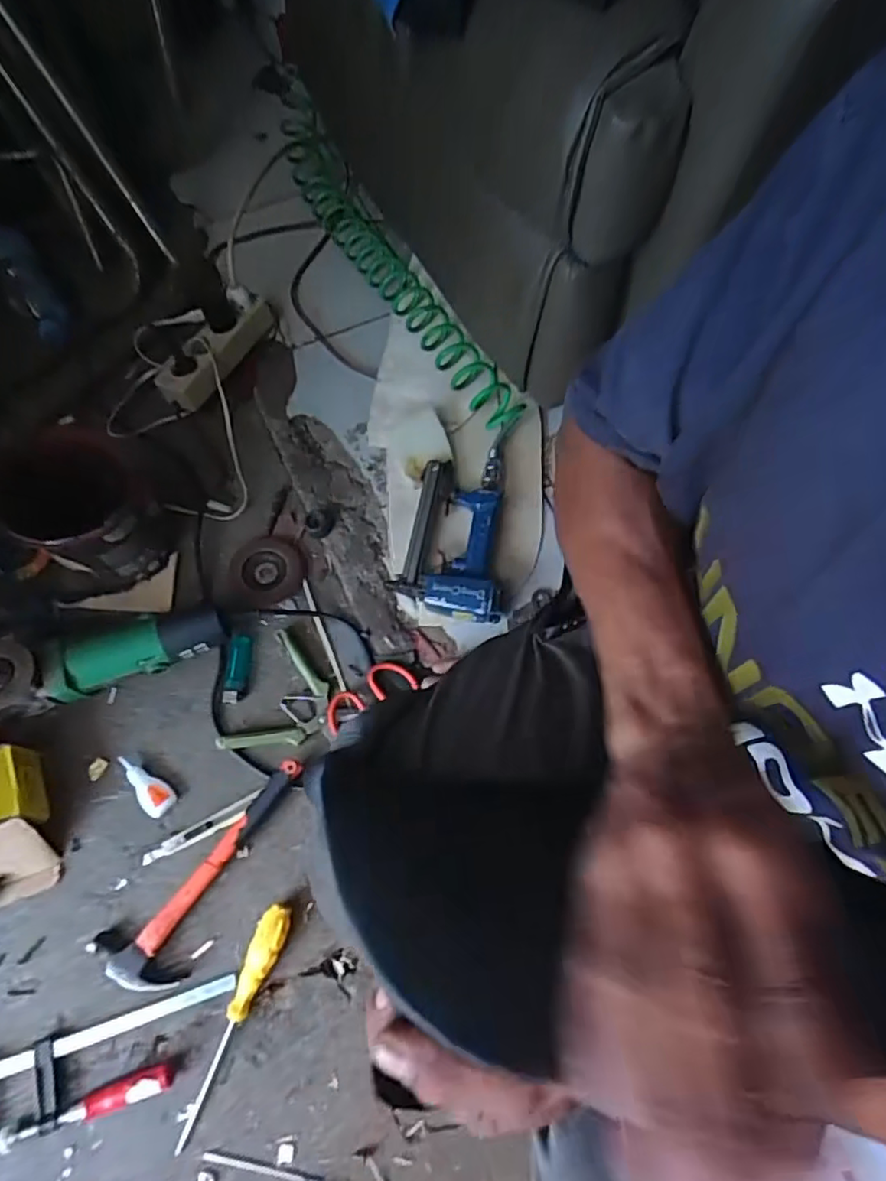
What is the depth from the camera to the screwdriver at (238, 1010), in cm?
60.8
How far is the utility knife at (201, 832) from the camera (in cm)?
67.7
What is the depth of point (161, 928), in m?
0.643
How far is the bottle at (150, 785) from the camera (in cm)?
68.6
